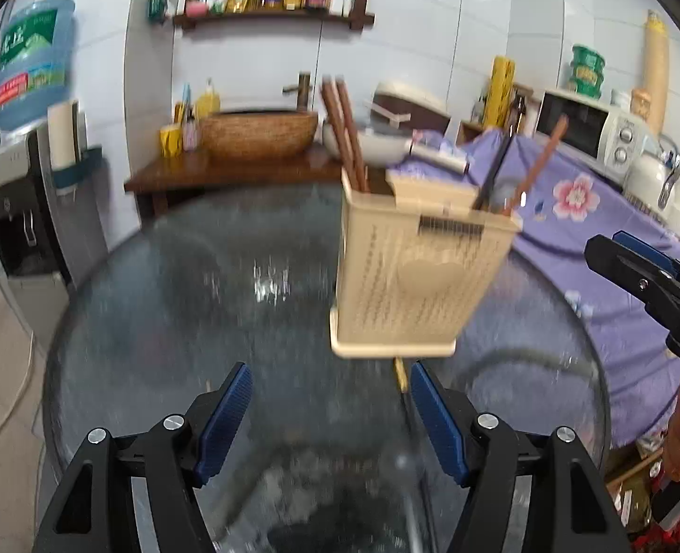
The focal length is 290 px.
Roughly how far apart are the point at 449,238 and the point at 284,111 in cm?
96.6

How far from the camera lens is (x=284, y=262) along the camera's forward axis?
0.388 meters

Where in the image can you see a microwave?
(587, 127)

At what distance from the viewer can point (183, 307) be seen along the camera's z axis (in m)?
0.296

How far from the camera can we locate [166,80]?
77.2cm

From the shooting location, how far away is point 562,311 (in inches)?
14.85

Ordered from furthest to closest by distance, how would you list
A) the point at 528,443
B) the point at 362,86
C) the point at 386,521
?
the point at 362,86
the point at 386,521
the point at 528,443

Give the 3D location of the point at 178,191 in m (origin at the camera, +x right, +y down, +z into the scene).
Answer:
(-0.488, -0.263, 0.754)

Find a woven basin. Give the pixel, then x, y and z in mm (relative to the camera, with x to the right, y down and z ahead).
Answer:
(258,135), at (-216, -382, 690)

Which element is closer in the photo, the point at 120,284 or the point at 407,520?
the point at 407,520

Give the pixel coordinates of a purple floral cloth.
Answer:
[583,217]

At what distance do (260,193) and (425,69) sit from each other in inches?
39.32

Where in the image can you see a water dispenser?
(27,170)

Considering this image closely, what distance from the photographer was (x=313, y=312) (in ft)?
1.039

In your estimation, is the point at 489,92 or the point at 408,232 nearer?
the point at 408,232

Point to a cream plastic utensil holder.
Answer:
(413,274)

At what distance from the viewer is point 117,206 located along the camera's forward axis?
0.718m

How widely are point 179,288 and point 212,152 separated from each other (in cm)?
60.3

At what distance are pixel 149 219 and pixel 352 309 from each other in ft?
2.853

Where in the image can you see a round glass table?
(220, 311)

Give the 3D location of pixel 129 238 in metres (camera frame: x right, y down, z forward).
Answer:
(-0.361, -0.070, 0.399)

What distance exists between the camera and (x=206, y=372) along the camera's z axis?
0.235 meters

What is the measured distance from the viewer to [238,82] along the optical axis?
0.905 metres
